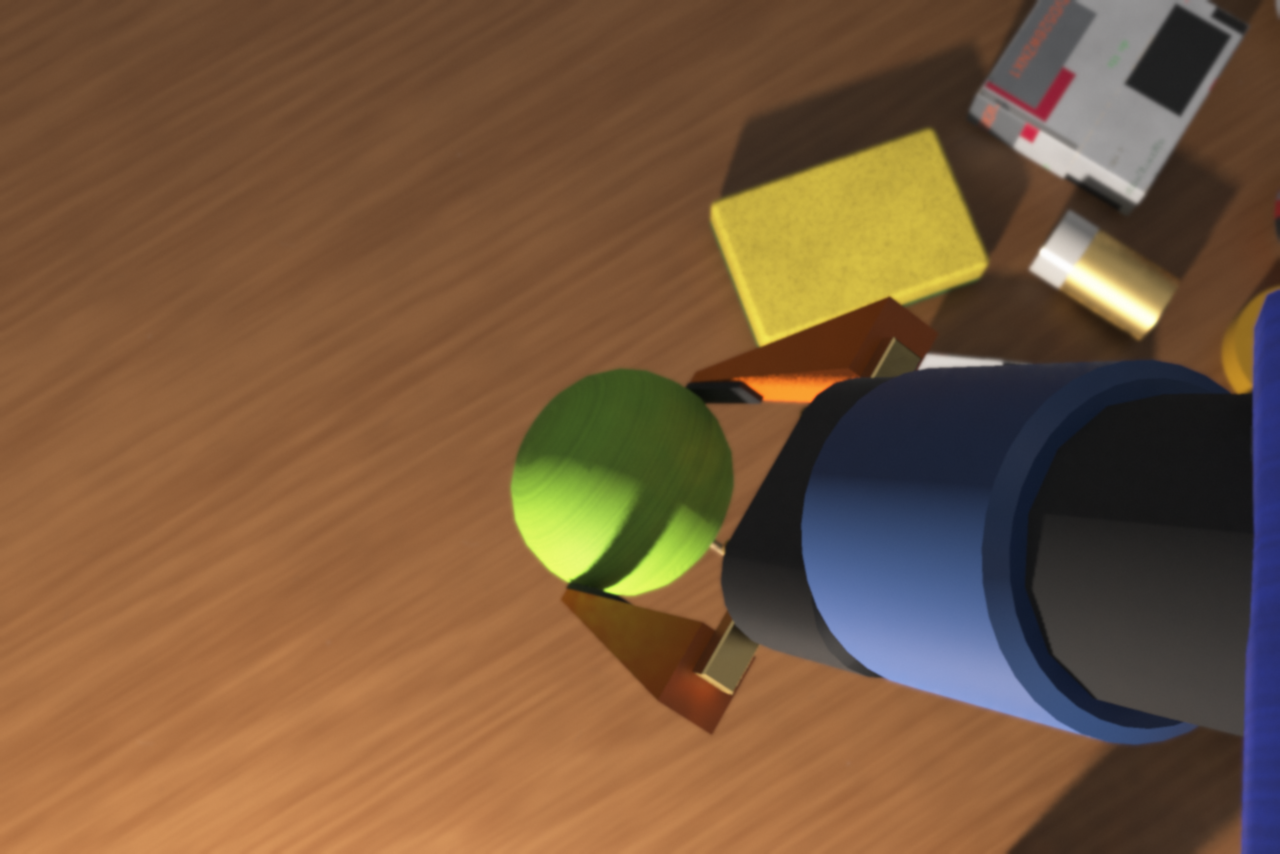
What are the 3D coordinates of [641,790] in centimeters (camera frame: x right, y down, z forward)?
(0.1, 16.3, 79.1)

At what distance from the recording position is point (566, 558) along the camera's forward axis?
1.510 feet

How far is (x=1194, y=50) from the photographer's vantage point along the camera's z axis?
2.727 feet

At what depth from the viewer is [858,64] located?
865mm

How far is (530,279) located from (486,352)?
4.1 cm

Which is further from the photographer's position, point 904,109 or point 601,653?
point 904,109

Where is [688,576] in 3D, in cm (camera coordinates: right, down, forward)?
(2.2, 6.9, 81.1)

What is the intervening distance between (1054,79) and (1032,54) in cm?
1.6

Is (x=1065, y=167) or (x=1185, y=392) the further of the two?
(x=1065, y=167)

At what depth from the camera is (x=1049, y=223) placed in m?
0.846

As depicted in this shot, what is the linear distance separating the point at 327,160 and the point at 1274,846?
71.2 cm

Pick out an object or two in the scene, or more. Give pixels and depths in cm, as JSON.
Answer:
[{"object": "box", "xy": [1106, 88], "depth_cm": 82.7}]

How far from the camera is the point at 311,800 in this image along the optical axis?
791 mm

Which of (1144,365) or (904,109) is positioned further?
(904,109)

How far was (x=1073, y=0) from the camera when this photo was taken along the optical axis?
837 millimetres

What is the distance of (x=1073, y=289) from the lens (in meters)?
0.817

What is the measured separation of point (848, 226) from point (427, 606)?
263 mm

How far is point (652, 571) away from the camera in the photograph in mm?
460
